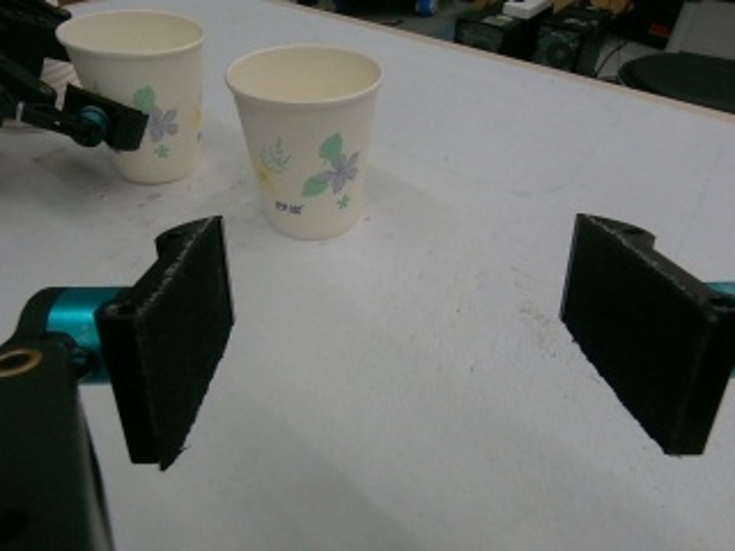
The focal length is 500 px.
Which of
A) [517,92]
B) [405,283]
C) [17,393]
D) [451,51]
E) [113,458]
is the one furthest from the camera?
[451,51]

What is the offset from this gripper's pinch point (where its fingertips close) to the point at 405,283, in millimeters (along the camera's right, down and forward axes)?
(12, -3, 130)

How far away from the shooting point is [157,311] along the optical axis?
7.7cm

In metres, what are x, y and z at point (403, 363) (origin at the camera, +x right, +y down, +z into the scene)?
(0.015, 0.037, 0.207)

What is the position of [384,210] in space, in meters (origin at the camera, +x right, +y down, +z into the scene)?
(0.010, -0.038, 0.287)

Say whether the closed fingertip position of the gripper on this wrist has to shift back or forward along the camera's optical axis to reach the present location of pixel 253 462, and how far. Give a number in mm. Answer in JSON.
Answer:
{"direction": "forward", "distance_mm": 61}

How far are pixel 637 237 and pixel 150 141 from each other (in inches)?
10.26

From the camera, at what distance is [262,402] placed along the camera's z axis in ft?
0.628

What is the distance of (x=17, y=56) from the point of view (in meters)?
0.282

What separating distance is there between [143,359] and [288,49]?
0.723ft

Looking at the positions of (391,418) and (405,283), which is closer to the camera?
(391,418)

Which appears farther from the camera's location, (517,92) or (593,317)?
(517,92)

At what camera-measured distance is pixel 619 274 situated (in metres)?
0.094

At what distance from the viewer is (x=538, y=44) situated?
162.1 cm

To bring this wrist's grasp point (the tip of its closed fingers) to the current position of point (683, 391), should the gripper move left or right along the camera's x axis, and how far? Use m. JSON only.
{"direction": "right", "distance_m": 0.043}

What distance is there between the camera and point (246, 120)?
0.737 ft

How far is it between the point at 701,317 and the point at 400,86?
1.267ft

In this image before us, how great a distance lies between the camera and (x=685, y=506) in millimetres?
168

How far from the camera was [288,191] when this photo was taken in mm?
242

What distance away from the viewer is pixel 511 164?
329 millimetres

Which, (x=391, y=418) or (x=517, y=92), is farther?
(x=517, y=92)

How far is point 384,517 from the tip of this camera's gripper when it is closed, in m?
0.087

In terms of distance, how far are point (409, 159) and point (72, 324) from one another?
275 millimetres

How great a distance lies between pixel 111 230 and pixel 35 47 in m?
0.122

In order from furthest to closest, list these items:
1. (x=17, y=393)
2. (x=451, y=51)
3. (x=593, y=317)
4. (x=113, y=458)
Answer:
(x=451, y=51) > (x=113, y=458) > (x=593, y=317) > (x=17, y=393)

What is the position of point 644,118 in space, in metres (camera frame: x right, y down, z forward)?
(0.213, -0.121, 0.386)

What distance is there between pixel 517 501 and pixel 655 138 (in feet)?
1.000
